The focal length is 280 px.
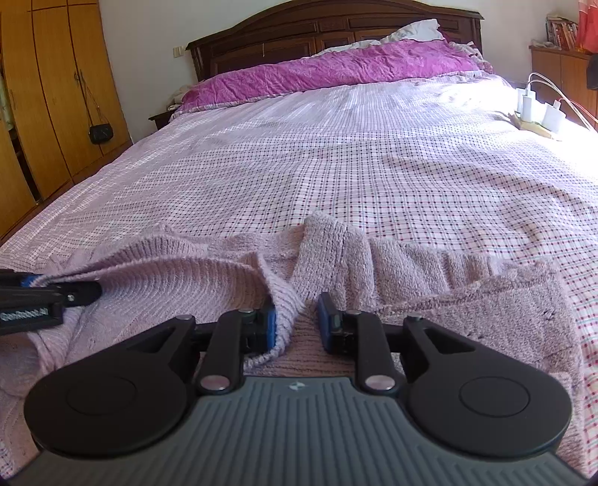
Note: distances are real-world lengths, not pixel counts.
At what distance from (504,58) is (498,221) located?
7.024ft

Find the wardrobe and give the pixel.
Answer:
[56,93]

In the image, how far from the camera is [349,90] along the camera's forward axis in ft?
3.096

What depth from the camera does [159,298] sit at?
152mm

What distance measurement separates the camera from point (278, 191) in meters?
0.274

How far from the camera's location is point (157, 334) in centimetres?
7.9

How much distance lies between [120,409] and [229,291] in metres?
0.108

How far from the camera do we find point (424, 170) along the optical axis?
0.873ft

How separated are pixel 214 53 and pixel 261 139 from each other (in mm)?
1699

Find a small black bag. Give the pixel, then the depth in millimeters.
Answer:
(100, 134), 1801 millimeters

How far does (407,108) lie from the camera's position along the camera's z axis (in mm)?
578

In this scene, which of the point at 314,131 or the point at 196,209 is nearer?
the point at 196,209

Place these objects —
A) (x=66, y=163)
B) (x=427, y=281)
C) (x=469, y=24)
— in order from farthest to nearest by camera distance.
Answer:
1. (x=66, y=163)
2. (x=469, y=24)
3. (x=427, y=281)

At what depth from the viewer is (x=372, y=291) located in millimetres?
136

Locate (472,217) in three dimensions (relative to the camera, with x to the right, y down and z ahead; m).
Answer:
(0.135, -0.013, 0.188)

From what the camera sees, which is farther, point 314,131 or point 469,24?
point 469,24

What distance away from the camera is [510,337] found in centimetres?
9.2

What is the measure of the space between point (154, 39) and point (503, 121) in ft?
7.815

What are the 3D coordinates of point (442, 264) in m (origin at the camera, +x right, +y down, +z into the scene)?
(0.088, 0.018, 0.154)
